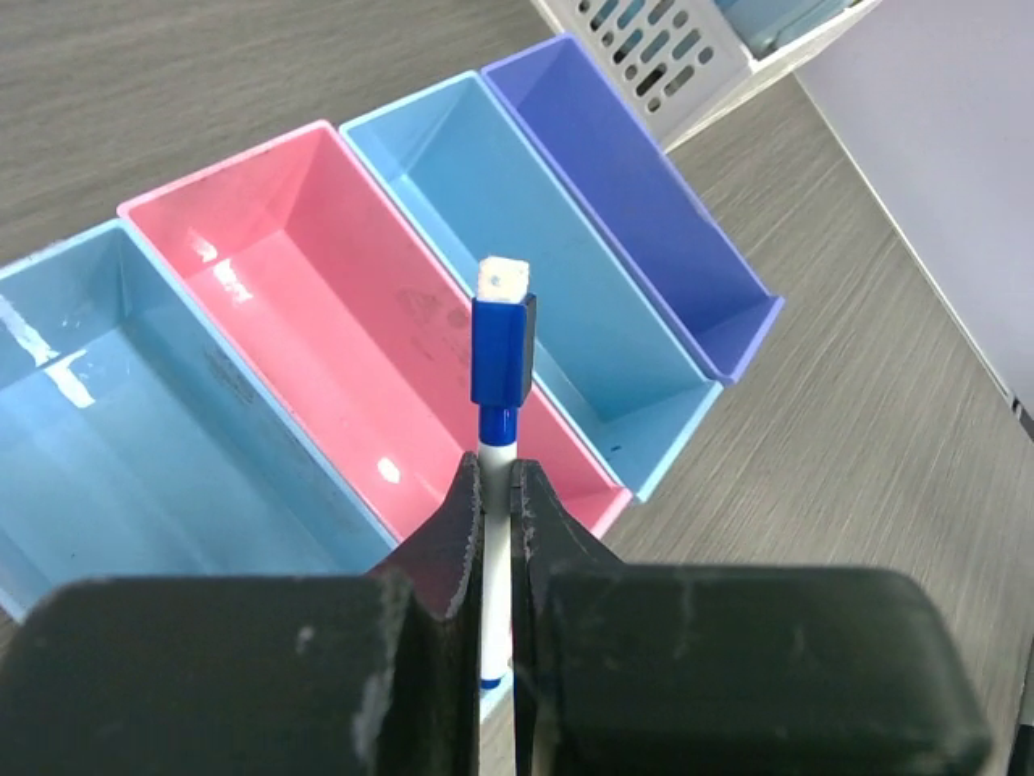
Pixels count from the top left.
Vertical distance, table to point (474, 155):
46mm
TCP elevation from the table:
122mm
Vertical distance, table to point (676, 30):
65mm
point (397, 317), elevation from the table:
32mm
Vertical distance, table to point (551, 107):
39mm
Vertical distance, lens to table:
249mm
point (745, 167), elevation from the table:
0mm
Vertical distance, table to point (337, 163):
66mm
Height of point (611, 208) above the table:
32mm
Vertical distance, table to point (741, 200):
0mm
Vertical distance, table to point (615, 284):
65mm
